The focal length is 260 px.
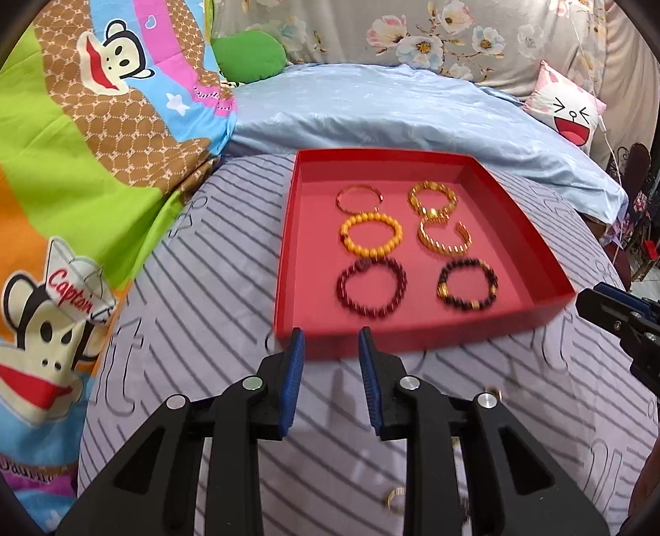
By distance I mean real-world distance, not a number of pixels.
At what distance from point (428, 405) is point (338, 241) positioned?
0.661ft

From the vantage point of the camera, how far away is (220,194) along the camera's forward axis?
1.056 ft

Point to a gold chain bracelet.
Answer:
(433, 197)

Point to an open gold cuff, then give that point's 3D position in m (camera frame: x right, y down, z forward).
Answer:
(444, 237), at (0.122, -0.032, 0.255)

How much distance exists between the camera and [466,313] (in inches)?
7.68

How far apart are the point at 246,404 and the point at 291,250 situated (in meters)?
0.160

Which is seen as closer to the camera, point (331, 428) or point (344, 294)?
point (331, 428)

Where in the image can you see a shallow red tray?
[288,255]

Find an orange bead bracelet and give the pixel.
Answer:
(370, 235)

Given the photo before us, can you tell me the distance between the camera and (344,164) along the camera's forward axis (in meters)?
0.308

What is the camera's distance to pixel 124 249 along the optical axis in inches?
9.87

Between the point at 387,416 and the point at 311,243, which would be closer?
the point at 387,416

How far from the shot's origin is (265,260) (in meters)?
0.242

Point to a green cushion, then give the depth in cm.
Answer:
[248,54], 71.2 cm

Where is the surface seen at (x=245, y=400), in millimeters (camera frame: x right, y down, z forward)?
(-25, 40, 68)

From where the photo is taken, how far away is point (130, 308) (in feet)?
0.660

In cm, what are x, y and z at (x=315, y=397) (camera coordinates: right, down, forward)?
(-1.0, 8.8, 16.0)

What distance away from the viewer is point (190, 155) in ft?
1.085

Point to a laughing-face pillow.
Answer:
(569, 106)

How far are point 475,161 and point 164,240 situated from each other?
0.413 meters

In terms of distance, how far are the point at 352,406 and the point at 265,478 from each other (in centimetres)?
7.9

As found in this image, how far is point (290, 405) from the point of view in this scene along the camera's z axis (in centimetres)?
7.9

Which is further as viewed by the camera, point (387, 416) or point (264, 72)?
point (264, 72)
